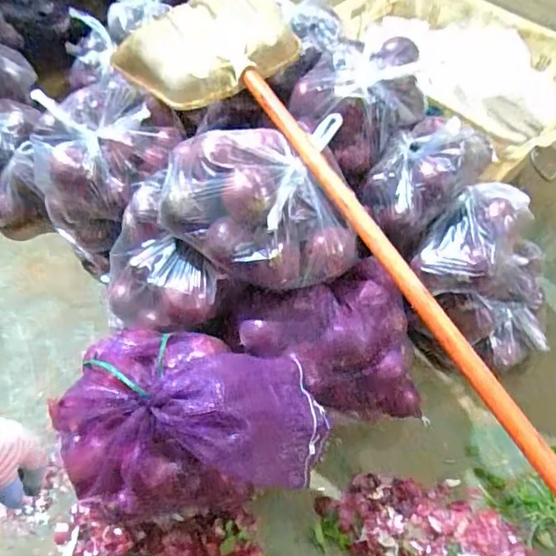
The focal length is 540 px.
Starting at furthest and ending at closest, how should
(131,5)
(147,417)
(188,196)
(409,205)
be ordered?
(131,5), (409,205), (188,196), (147,417)

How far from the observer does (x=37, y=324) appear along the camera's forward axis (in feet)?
4.70

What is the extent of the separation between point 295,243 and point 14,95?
3.162ft

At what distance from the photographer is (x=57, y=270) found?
1.49 meters

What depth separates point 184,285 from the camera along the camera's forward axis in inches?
41.85

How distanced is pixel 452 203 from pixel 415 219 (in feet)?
0.26

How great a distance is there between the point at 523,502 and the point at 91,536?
3.124 feet

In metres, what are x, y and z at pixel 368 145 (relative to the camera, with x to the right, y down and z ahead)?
(0.188, -0.275, 1.169)

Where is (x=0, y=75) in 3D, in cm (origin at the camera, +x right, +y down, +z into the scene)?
(-71.8, -51.7, 140.9)

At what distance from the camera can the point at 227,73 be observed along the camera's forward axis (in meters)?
1.14

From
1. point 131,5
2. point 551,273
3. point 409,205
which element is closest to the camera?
point 409,205

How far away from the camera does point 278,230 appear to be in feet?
3.24

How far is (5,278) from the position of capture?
59.01 inches

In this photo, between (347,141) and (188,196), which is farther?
(347,141)

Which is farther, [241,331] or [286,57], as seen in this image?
[286,57]

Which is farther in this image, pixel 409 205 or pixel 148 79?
pixel 148 79

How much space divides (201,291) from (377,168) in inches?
18.07

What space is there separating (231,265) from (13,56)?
109.9cm

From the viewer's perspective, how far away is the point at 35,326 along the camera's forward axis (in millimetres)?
1416

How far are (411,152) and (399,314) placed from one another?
0.36m

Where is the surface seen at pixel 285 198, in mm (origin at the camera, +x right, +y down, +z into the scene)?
(11, -141, 997)

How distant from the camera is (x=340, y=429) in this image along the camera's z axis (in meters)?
1.23

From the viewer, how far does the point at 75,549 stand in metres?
1.07
